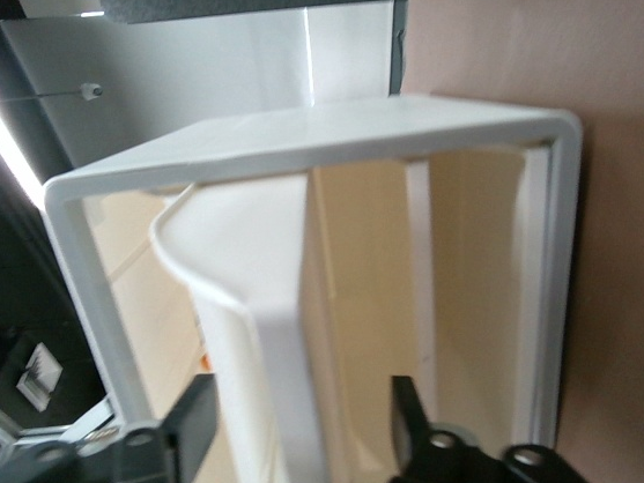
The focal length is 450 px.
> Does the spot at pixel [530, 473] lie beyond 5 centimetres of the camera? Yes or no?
Yes.
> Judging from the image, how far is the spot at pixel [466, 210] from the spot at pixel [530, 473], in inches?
11.5 inches.
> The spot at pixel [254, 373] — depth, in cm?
28.9 centimetres.
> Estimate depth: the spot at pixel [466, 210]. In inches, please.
14.6 inches.
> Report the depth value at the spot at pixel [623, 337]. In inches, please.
8.9 inches.
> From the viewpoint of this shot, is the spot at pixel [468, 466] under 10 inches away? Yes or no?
Yes.
